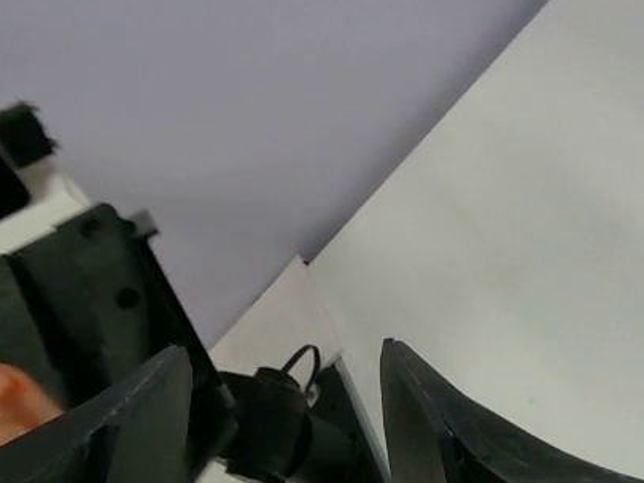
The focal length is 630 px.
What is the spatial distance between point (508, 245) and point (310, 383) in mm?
236

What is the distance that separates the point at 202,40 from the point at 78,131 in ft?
0.510

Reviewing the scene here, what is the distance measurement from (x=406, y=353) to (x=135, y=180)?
60.0cm

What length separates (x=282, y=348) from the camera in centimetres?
70.7

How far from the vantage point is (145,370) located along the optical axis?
0.120 meters

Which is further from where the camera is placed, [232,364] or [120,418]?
[232,364]

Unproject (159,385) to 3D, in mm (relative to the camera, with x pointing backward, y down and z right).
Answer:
(-114, 26, -30)

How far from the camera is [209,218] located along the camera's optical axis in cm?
73.4

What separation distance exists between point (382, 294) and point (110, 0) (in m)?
0.377

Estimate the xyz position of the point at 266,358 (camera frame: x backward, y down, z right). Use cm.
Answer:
(-71.9, 13.5, -6.4)

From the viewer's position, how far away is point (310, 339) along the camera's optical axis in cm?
66.7

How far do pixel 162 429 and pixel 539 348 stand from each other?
1.320 feet

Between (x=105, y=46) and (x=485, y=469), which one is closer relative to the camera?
(x=485, y=469)

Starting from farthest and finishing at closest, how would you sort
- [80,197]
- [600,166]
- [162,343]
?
[600,166], [80,197], [162,343]

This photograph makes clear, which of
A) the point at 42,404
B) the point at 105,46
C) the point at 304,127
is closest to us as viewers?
the point at 42,404

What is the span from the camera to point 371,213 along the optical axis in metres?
0.707

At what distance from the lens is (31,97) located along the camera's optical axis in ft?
1.923

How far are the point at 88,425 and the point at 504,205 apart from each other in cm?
51.4

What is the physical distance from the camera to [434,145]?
2.239 feet

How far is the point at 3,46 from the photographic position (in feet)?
1.801

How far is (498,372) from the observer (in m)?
0.483

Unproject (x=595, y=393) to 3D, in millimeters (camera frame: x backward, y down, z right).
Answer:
(-418, 102, 183)

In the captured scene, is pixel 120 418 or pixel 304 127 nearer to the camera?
pixel 120 418
